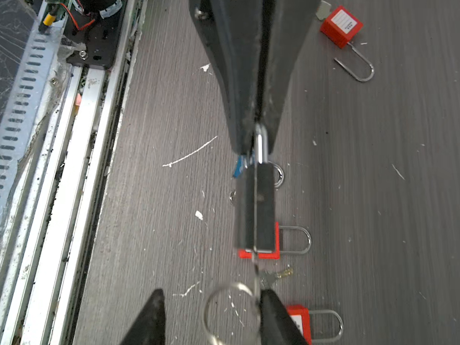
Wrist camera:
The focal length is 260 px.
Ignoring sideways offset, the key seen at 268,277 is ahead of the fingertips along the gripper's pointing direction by 6 inches.
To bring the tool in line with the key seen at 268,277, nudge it right.
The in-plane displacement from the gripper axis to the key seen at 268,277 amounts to 2 inches to the right and 7 inches down.
